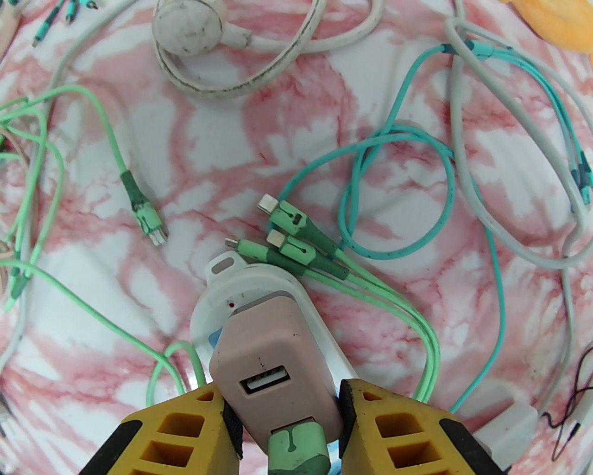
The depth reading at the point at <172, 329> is 14.5 cm.
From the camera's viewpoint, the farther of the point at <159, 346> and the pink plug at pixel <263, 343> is the point at <159, 346>.
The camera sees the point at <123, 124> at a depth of 13.9 cm.
